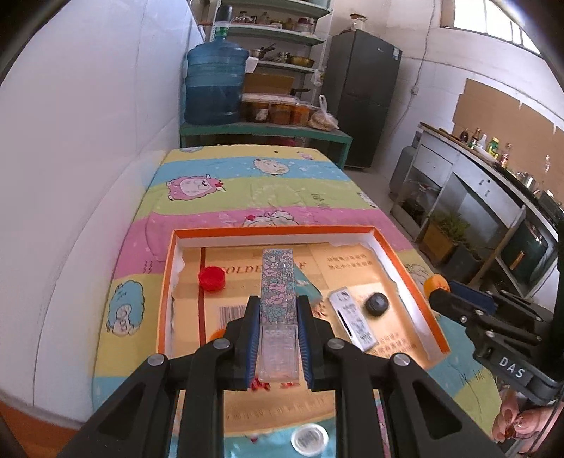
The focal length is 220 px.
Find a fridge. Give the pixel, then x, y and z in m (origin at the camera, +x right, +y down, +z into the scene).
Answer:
(363,95), at (0.778, -1.386, 1.528)

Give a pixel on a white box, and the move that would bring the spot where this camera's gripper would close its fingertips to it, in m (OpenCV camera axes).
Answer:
[351, 319], offset (0.078, 0.045, 0.086)

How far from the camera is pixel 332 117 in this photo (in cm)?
93.4

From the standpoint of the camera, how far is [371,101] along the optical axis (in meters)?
1.583

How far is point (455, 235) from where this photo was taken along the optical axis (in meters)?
1.003

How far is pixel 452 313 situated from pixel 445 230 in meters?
1.285

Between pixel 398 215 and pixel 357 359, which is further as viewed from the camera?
pixel 398 215

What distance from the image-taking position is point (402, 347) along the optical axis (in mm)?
207

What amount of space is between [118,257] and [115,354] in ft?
0.497

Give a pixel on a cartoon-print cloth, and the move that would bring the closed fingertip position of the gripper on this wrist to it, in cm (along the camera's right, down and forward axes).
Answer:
(247, 190), offset (-6.2, -14.3, 28.1)

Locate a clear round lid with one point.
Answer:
(309, 439)

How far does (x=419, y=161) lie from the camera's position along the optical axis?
1152 millimetres

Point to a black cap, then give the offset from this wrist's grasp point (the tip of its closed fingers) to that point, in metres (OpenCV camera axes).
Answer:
(376, 303), offset (0.118, 0.034, 0.105)

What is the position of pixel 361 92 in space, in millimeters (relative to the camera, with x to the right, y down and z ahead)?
(747, -1404, 1502)

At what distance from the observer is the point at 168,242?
0.916 ft

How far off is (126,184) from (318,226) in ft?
1.061

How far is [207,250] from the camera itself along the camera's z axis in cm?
27.6

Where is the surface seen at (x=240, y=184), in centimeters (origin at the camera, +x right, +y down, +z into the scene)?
(-7.9, -12.7, 42.8)

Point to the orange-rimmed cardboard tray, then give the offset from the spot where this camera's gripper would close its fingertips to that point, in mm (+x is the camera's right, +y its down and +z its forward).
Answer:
(271, 231), offset (-9, -54, 158)

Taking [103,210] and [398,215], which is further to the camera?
[398,215]

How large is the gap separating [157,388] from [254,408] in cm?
13.7

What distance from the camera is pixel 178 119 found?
689 millimetres

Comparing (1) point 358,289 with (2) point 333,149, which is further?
(2) point 333,149
